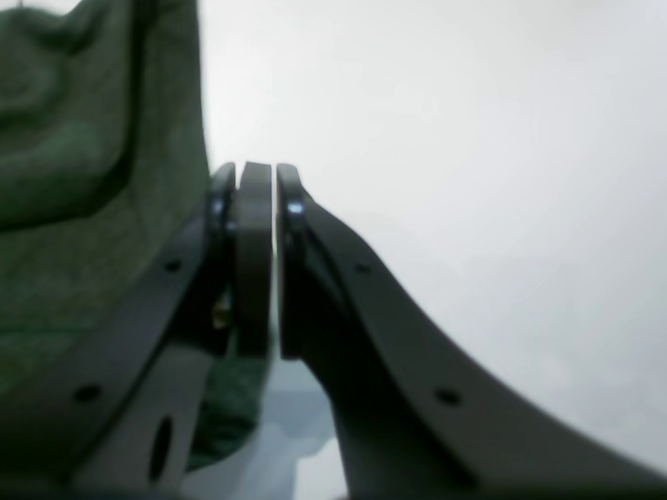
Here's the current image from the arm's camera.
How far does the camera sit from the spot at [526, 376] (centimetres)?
Somewhere near 23.0 cm.

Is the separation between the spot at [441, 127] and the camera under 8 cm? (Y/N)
N

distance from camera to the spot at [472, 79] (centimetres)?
Roughly 20.1 cm from the viewpoint.

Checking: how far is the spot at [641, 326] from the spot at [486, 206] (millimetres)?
I'd say 107 mm.

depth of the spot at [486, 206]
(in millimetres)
Roughly 211 mm from the viewpoint.

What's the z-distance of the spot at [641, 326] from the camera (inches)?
Roughly 9.7 in.

